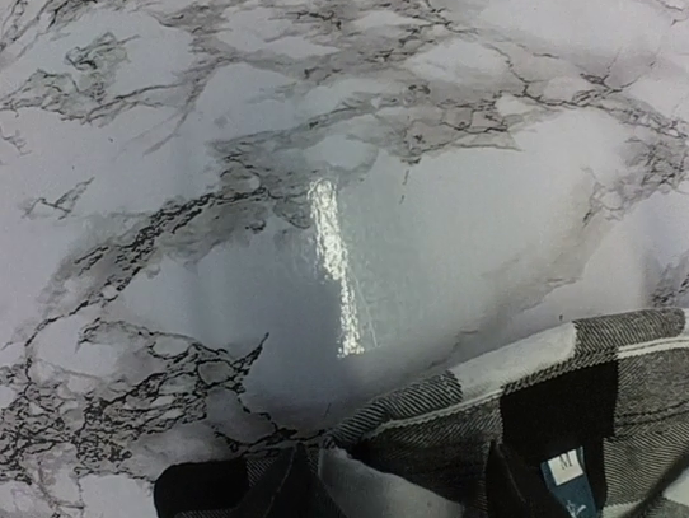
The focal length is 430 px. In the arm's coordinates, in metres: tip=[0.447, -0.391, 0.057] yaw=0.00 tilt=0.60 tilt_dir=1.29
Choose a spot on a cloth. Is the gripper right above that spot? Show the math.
Cloth: pixel (673, 401)
Spot straight below the gripper: (391, 453)
Offset right in the image ≈ 0.094 m
Offset up in the image ≈ 0.003 m
Image right, in the arm's axes = (cos(yaw), sin(yaw)) = (cos(0.00), sin(0.00)) = (1.000, 0.000)
Image up, in the arm's axes = (-sin(yaw), cos(yaw)) = (0.000, 1.000)
Move = offset right * image right + offset up * image up = 0.094 * (1.000, 0.000) + 0.003 * (0.000, 1.000) = (0.094, 0.003) m
New position = tip + move = (0.447, -0.391) + (0.094, 0.003) = (0.541, -0.388) m
Length of the move = sqrt(0.094^2 + 0.003^2) = 0.094 m
Lined up (within 0.02 m)? 0.094 >= 0.02, so no
